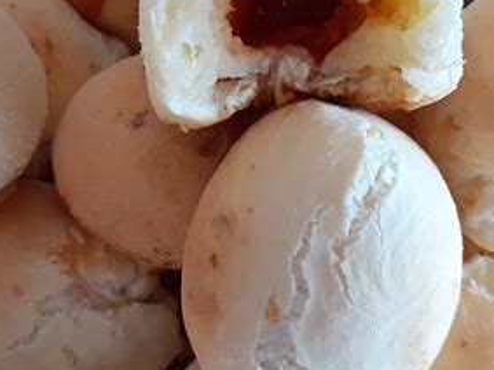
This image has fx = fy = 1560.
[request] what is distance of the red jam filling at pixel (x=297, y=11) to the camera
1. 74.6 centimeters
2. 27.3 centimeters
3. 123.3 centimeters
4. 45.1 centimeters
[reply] 2
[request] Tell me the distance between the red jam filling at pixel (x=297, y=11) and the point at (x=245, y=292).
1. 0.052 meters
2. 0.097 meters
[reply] 1
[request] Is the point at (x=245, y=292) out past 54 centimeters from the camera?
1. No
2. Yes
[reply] 1
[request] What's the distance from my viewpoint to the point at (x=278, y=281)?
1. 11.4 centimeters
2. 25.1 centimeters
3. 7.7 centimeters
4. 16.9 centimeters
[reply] 2
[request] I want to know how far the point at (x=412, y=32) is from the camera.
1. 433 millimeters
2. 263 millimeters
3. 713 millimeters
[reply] 2
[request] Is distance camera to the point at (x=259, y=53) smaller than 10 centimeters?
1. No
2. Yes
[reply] 1
